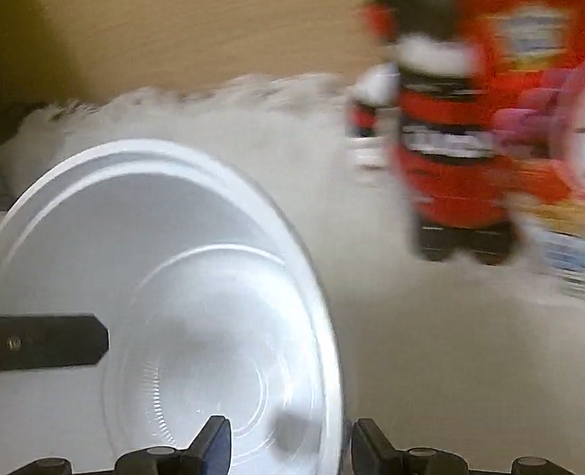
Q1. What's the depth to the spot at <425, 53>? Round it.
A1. Around 25 centimeters.

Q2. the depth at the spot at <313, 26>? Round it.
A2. Maybe 39 centimeters.

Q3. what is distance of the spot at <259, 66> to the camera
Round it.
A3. Approximately 43 centimeters.

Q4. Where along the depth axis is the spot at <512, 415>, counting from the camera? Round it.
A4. Estimated at 28 centimeters.

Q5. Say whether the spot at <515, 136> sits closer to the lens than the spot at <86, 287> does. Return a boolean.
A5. False

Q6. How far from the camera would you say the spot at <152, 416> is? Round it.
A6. It's 14 centimeters away.

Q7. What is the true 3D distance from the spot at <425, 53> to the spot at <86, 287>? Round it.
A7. Looks like 21 centimeters.

